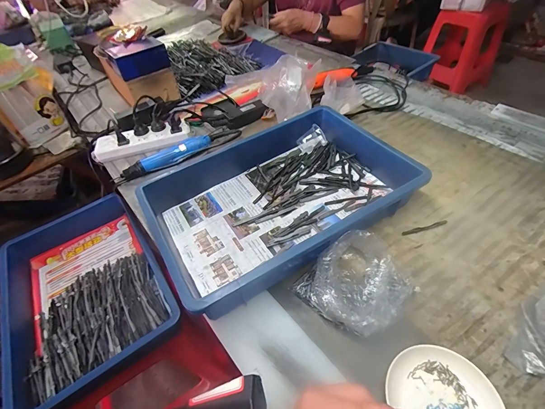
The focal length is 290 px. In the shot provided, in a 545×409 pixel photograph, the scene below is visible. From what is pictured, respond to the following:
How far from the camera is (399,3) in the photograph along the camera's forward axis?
1.811 meters

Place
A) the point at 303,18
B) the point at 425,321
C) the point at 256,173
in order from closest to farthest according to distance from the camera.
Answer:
the point at 425,321 → the point at 256,173 → the point at 303,18

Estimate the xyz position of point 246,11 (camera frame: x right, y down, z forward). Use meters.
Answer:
(-0.110, -0.827, 1.232)

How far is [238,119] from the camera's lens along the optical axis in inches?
28.87

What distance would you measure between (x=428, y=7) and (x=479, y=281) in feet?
6.947

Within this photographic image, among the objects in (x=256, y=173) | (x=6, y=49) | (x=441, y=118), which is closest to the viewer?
(x=256, y=173)

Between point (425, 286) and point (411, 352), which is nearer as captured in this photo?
point (411, 352)

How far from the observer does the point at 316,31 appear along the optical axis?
106.6 cm

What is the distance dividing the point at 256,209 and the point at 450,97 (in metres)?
0.591

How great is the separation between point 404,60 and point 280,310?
1.202 meters

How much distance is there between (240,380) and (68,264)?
0.646 metres

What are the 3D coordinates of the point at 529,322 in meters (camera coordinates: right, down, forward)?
(0.327, 0.150, 0.365)

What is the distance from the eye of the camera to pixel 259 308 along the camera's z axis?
0.411m

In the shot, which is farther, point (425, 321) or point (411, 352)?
point (425, 321)

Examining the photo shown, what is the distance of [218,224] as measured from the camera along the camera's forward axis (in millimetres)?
524

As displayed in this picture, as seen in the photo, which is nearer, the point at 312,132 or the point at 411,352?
the point at 411,352

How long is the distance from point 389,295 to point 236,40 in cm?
107.3

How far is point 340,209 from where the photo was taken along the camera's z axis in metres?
0.522

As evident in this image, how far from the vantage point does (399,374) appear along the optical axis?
1.125ft

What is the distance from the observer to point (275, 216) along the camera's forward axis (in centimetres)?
52.2

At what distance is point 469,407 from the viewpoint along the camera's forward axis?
0.322m

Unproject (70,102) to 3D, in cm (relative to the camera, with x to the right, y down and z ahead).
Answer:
(-66.0, -33.2, 93.7)

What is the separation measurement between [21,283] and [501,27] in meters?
2.483
